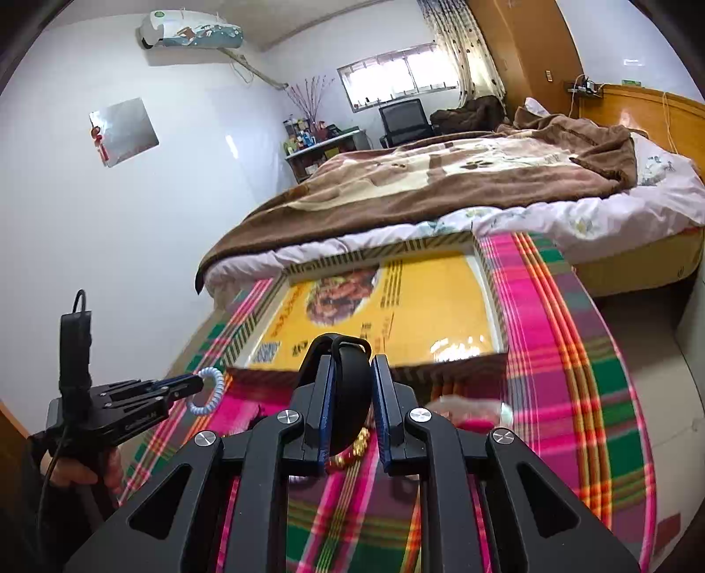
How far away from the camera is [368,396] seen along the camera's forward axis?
0.364ft

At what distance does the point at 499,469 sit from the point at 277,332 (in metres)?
0.362

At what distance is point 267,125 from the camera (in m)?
2.125

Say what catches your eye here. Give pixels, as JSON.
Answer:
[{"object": "black band", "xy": [350, 397]}, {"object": "blue tie", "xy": [207, 392]}]

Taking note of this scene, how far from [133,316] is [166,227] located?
536mm

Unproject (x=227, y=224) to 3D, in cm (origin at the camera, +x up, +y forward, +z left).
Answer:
(49.1, 168.9, 84.6)

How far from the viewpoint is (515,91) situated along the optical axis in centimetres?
140.0

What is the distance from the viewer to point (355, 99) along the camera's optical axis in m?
2.250

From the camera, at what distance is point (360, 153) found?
172.7 centimetres

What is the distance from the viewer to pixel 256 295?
511 mm

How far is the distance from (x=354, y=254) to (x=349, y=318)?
0.129 meters

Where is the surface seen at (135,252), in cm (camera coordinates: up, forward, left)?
(22.3, 106.6, 110.8)

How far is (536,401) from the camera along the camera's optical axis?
6.92 inches

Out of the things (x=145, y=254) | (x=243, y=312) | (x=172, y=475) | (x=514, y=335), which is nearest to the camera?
(x=172, y=475)

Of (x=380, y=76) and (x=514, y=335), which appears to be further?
(x=380, y=76)

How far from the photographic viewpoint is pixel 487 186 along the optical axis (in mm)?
692

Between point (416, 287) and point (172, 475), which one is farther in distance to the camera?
point (416, 287)

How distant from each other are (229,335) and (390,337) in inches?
11.18
